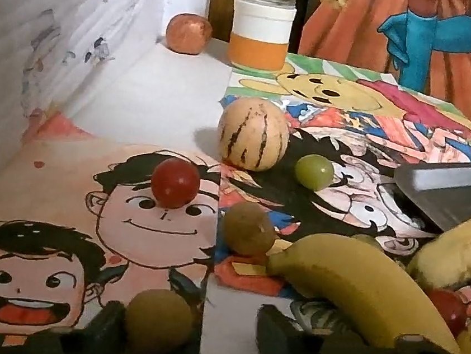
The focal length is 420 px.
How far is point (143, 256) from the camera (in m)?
0.21
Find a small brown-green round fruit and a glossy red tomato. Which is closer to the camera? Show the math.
Small brown-green round fruit: pixel (159, 321), depth ≈ 14.8 cm
Glossy red tomato: pixel (176, 182), depth ≈ 23.7 cm
Compare the depths: 14.8 < 23.7
Answer: small brown-green round fruit
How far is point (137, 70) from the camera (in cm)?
46.3
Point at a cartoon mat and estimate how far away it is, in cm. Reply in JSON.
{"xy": [19, 273], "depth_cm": 18.4}
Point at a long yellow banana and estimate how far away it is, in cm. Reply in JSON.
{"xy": [361, 290], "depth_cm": 16.3}
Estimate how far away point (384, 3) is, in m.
0.71
